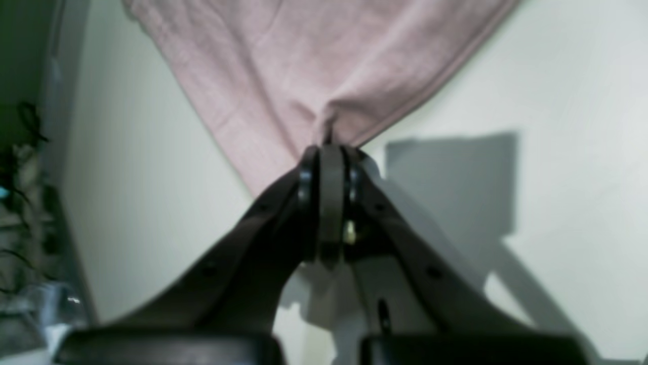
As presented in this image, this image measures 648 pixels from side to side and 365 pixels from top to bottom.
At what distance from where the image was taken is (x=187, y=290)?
0.187 ft

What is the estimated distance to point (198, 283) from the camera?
0.059 m

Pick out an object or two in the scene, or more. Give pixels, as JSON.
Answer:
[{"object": "T-shirt", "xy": [304, 61]}]
